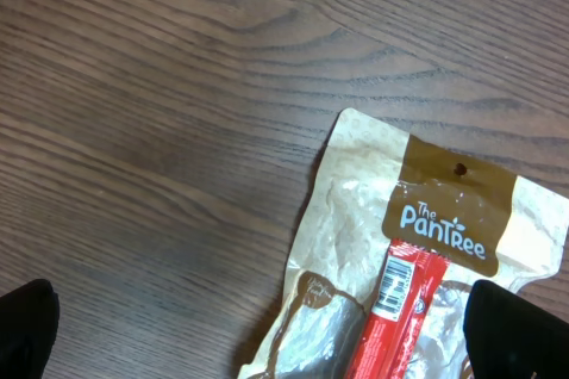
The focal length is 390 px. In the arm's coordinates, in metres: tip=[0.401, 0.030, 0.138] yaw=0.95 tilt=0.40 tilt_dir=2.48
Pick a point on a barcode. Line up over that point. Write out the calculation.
Barcode: at (399, 269)
Spot straight below the gripper: (250, 206)
Error right in the picture: about 0.081 m
Error up in the picture: about -0.029 m
Picture right, in the arm's axes = (cos(yaw), sin(yaw)) = (cos(0.95), sin(0.95)) = (0.582, 0.813)
Picture up, in the arm's axes = (-sin(yaw), cos(yaw)) = (-0.813, 0.582)
Move = error right * picture right + error up * picture up = 0.081 * (0.582, 0.813) + (-0.029) * (-0.813, 0.582) = (0.071, 0.049) m
Target = tip + move = (0.401, 0.030) + (0.071, 0.049) = (0.472, 0.079) m
Distance to move = sqrt(0.071^2 + 0.049^2) = 0.086 m
Lined up already (within 0.02 m)? 0.086 >= 0.02, so no
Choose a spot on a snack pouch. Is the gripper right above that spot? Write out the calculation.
Snack pouch: at (410, 192)
Spot straight below the gripper: (250, 206)
Error right in the picture: about 0.091 m
Error up in the picture: about 0.012 m
Picture right, in the arm's axes = (cos(yaw), sin(yaw)) = (cos(0.95), sin(0.95)) = (0.582, 0.813)
Picture up, in the arm's axes = (-sin(yaw), cos(yaw)) = (-0.813, 0.582)
Move = error right * picture right + error up * picture up = 0.091 * (0.582, 0.813) + 0.012 * (-0.813, 0.582) = (0.043, 0.081) m
Target = tip + move = (0.401, 0.030) + (0.043, 0.081) = (0.444, 0.111) m
Distance to move = sqrt(0.043^2 + 0.081^2) = 0.092 m
Lined up (within 0.02 m)? 0.092 >= 0.02, so no
